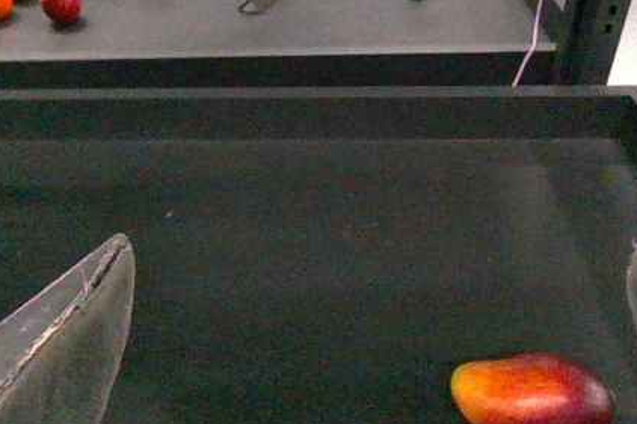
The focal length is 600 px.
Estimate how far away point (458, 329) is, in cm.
56.9
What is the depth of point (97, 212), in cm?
71.6
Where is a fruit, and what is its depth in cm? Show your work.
Pixel: (530, 396)
Edge pixels: (453, 399), (612, 399)
Size in pixels = 612 - 453 = 159 px
True size ~ 12.2 cm
Distance from the camera = focal length * true size / size in pixels = 600 * 12.2 / 159 = 46.0 cm
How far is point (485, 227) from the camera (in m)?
0.692
